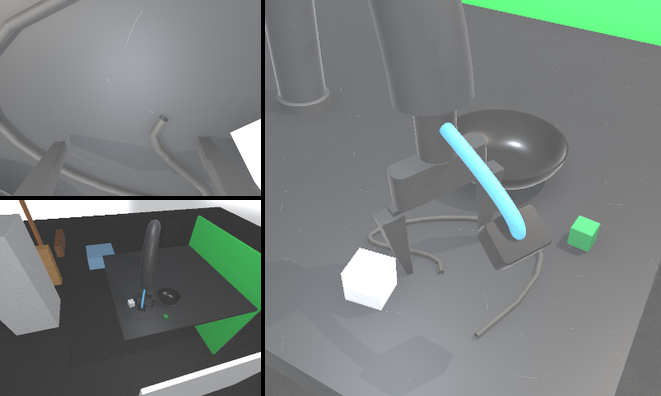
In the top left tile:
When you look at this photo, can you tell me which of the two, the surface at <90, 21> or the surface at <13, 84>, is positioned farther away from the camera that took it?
surface at <13, 84>
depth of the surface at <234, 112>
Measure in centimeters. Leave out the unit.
14.4
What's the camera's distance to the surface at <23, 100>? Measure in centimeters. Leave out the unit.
14.9
